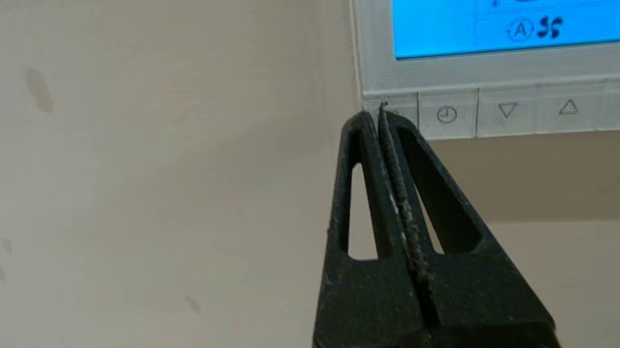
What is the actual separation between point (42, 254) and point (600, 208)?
0.704 feet

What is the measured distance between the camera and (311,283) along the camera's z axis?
0.17 m

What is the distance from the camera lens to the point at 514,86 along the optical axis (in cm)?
10.7

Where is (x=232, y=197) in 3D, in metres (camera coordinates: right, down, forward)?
(-0.028, 0.008, 0.158)

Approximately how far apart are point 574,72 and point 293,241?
0.348 feet

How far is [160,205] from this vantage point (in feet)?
0.54

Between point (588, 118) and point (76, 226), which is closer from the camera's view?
point (588, 118)

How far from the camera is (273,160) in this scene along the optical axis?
5.79 inches

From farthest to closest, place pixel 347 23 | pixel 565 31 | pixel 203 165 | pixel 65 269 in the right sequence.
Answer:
pixel 65 269 → pixel 203 165 → pixel 347 23 → pixel 565 31

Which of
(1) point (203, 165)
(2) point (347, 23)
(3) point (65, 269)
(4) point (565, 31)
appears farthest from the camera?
(3) point (65, 269)

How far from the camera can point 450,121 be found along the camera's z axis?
0.376 ft

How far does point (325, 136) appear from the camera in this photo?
0.14 m

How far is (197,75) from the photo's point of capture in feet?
0.44

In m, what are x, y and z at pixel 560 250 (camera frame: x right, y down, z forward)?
(0.086, 0.026, 0.147)

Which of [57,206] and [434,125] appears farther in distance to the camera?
[57,206]

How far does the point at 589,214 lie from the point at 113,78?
0.16 meters

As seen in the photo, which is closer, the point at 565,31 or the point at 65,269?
the point at 565,31

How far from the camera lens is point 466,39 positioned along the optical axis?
4.05 inches

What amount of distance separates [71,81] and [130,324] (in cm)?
11.7

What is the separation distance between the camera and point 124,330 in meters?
0.21

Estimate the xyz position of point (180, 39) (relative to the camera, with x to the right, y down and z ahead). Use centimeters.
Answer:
(-3.9, -4.1, 13.0)

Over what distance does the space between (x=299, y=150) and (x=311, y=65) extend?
29 millimetres

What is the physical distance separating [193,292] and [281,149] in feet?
0.27
